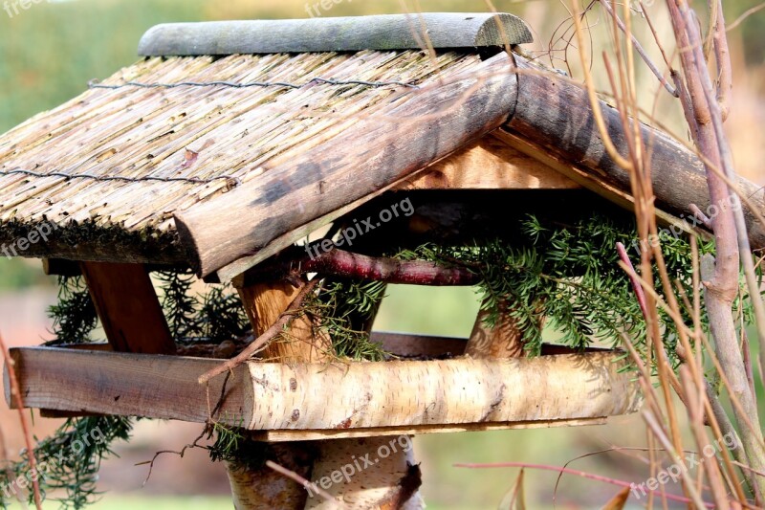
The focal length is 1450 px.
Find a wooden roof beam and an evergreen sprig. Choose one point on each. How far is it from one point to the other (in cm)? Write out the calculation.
Wooden roof beam: pixel (336, 35), depth ≈ 143.7 cm
Evergreen sprig: pixel (568, 278), depth ≈ 135.9 cm
Offset in the image plane ≈ 32.6 cm
Depth offset = 143.7 - 135.9 = 7.8 cm
Straight-line distance = sqrt(offset in the image plane^2 + depth offset^2) = sqrt(32.6^2 + 7.8^2) = 33.5 cm
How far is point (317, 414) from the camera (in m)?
1.250
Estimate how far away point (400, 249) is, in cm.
136.2
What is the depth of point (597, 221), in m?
1.334
